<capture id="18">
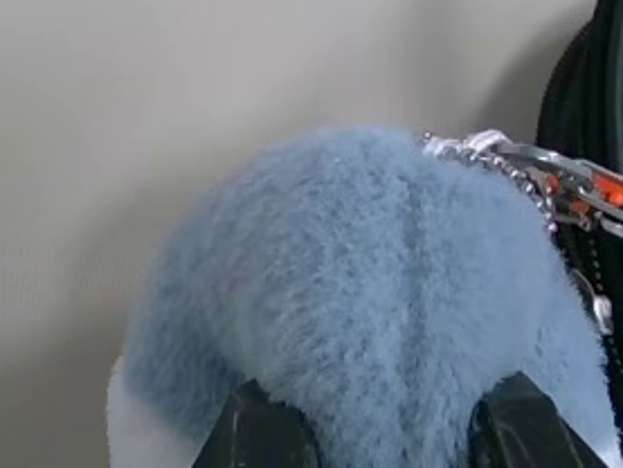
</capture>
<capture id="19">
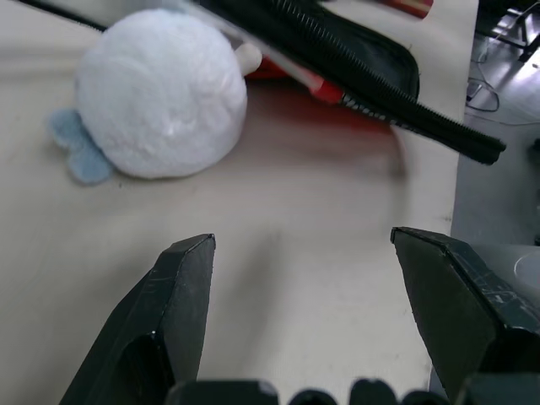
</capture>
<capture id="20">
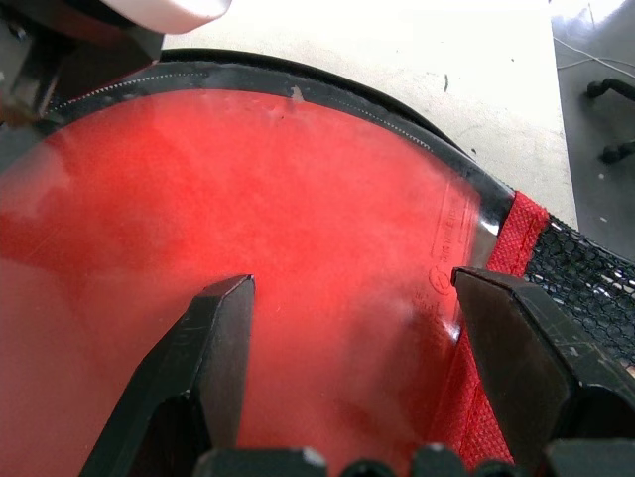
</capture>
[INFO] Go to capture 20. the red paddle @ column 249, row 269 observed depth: 114 mm
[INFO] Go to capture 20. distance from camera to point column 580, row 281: 121 mm
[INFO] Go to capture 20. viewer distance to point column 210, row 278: 111 mm
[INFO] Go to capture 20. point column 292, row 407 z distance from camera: 97 mm
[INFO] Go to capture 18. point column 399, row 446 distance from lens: 76 mm
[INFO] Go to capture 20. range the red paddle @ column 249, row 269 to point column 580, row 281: 101 mm
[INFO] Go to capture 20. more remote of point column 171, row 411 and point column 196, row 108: point column 196, row 108
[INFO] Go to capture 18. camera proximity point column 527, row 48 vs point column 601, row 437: point column 601, row 437
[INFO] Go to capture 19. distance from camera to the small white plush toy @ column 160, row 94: 138 mm
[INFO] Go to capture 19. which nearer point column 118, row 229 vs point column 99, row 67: point column 99, row 67
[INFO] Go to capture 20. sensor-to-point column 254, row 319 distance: 107 mm
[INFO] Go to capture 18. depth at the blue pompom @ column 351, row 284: 84 mm
